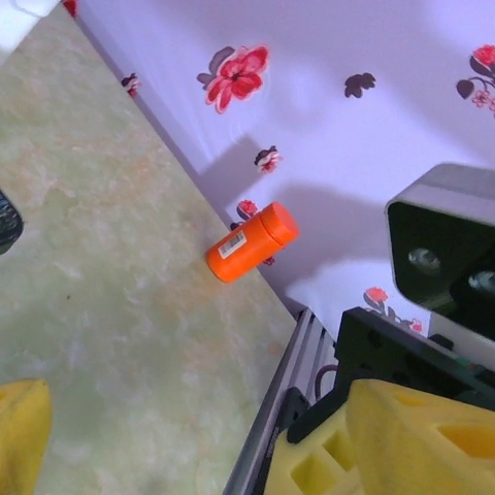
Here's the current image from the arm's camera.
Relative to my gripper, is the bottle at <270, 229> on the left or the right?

right

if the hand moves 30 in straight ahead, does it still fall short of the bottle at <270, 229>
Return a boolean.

False

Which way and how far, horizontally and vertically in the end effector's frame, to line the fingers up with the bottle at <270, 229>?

3.2 in to the right; 5.4 in down

